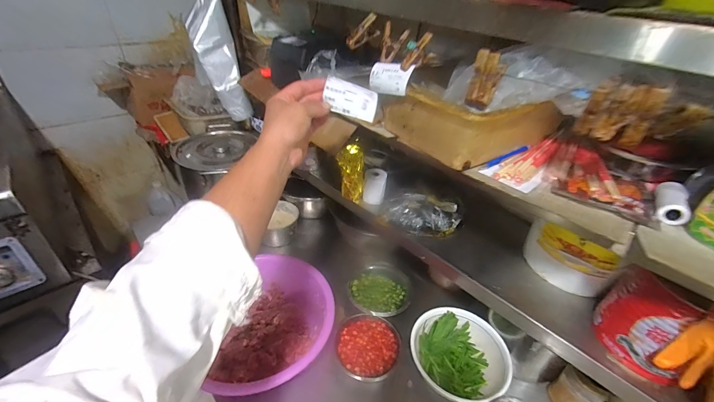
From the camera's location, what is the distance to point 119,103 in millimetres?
1369

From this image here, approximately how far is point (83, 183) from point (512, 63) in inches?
74.49

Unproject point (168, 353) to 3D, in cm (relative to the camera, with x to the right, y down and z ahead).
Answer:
(-13.8, 11.2, 23.1)

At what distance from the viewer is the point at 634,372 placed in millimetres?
534

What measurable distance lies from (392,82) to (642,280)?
1.753 feet

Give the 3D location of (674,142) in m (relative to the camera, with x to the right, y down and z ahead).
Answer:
(0.550, -0.102, 0.545)

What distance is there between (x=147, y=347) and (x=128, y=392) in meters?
0.027

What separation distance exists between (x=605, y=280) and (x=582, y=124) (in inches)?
14.71

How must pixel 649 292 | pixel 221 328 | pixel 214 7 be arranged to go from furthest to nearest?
pixel 214 7
pixel 649 292
pixel 221 328

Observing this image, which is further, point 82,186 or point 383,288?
point 82,186

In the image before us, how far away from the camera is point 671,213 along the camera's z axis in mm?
435

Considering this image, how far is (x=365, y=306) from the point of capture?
83.0cm

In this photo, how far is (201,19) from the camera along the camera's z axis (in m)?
0.871

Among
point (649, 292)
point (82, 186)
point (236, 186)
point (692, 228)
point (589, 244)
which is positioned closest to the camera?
point (236, 186)

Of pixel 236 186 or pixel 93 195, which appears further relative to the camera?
pixel 93 195

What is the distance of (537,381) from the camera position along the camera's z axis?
2.481 feet

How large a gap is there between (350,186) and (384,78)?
1.137ft

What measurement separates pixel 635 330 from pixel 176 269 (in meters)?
0.665

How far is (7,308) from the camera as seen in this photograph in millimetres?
793

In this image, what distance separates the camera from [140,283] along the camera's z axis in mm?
242

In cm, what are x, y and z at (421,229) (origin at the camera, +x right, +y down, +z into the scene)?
(15.6, 6.9, 76.1)

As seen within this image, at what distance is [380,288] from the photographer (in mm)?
896

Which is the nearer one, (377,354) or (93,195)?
(377,354)
